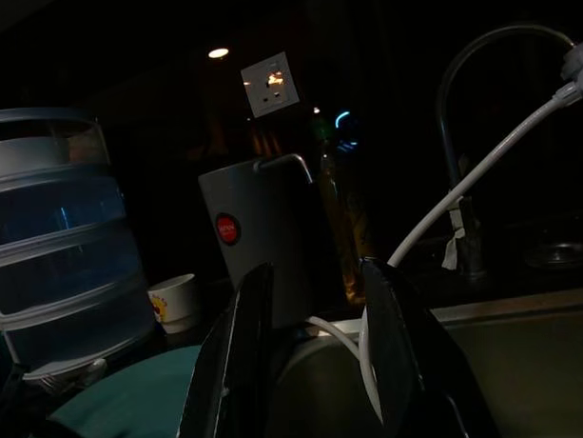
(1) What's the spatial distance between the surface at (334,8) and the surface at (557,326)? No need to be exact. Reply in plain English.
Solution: I get 54 cm.
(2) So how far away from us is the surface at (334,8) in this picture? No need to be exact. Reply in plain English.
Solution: It's 58 cm away.
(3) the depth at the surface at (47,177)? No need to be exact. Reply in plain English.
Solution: The depth is 57 cm.
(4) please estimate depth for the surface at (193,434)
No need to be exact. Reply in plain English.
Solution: The depth is 6 cm.
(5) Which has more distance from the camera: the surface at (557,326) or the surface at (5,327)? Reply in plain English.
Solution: Probably the surface at (5,327).
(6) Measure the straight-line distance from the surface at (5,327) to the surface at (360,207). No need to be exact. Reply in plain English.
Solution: About 58 cm.
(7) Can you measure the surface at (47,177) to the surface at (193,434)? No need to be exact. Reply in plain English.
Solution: My estimate is 64 cm.
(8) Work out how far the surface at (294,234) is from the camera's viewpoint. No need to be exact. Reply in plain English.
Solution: It's roughly 56 cm from the lens.
